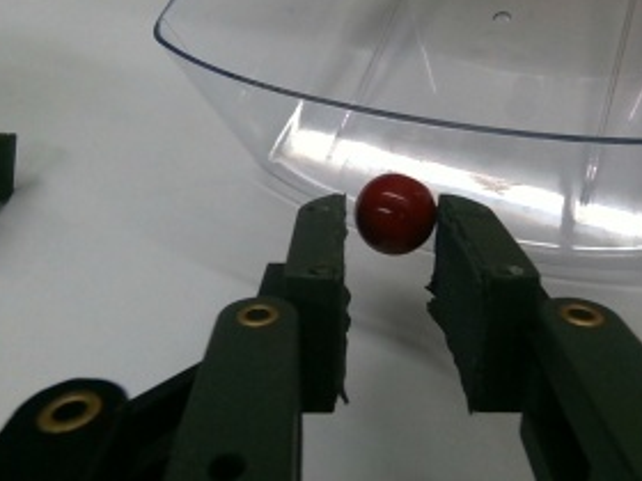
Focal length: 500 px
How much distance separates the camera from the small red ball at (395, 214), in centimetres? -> 9 centimetres
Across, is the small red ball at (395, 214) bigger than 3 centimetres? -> No
